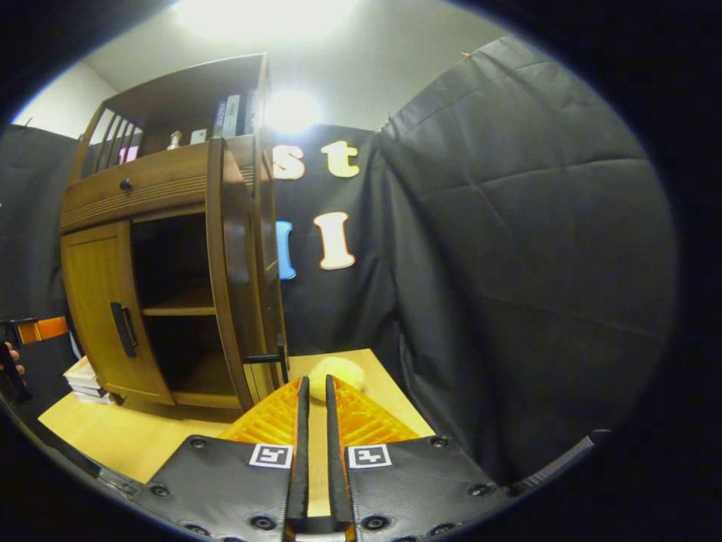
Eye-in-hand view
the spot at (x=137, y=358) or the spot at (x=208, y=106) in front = spot at (x=137, y=358)
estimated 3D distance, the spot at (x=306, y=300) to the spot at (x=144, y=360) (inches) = 30.8
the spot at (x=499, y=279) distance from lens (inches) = 24.5
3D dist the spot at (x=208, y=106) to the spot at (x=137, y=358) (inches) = 37.4
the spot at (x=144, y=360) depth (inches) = 13.7
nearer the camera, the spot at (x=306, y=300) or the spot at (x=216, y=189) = spot at (x=216, y=189)
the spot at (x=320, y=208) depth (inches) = 43.3
